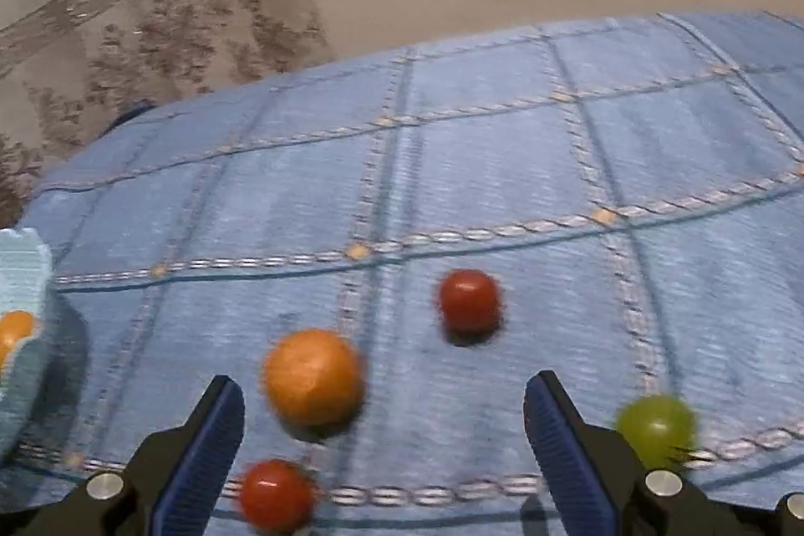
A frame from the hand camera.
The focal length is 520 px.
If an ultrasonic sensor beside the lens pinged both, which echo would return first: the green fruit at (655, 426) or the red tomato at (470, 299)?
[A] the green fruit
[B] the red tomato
[A]

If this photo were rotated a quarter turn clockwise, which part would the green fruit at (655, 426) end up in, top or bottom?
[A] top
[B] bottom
[B]

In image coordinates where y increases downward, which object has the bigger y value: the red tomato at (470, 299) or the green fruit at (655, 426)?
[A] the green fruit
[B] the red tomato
[A]

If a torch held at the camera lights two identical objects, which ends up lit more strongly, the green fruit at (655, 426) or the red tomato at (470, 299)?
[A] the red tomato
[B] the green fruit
[B]

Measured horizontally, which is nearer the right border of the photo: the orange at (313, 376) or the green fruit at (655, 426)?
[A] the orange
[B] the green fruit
[B]

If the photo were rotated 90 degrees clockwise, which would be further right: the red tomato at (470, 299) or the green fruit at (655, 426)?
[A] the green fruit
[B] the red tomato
[B]

